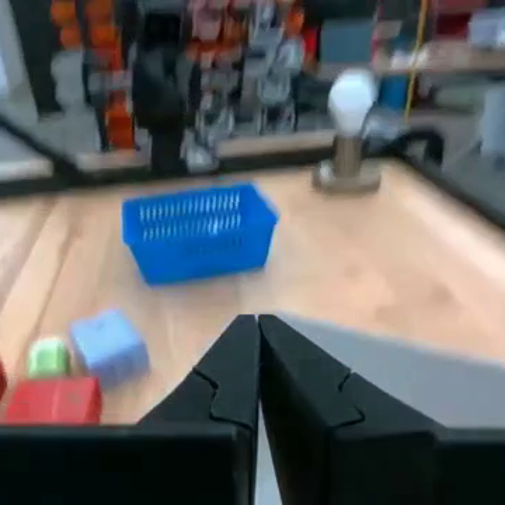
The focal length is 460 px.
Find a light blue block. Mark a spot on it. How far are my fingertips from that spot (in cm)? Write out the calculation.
Where the fingertips would meet: pixel (255, 333), depth ≈ 10.9 cm
Light blue block: pixel (111, 345), depth ≈ 33.8 cm
Ahead = object depth - fingertip depth = 33.8 - 10.9 = 22.9 cm
Right of the fingertips ≈ -8.5 cm
Down from the fingertips ≈ 4.9 cm
Straight-line distance = √(ahead² + right² + down²) = √(22.9² + (-8.5)² + 4.9²) = 24.9 cm
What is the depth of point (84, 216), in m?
0.621
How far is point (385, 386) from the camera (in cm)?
24.9
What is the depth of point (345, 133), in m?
0.618
